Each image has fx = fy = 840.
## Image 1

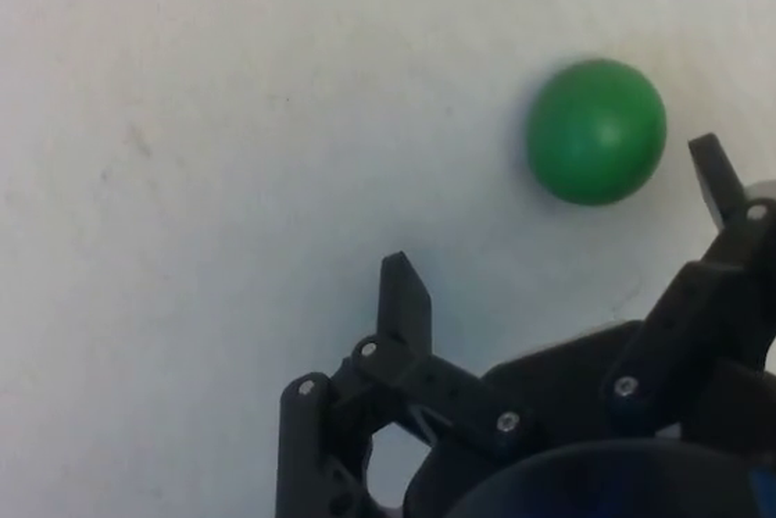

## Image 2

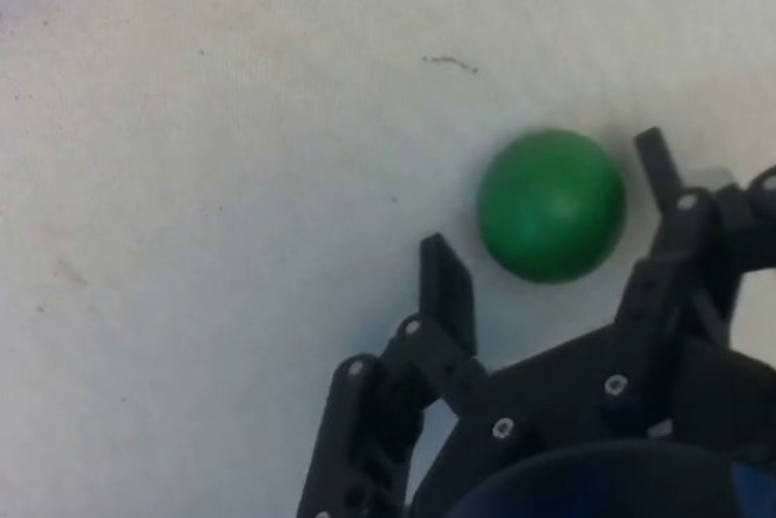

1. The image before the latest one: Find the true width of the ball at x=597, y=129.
4.4 centimeters
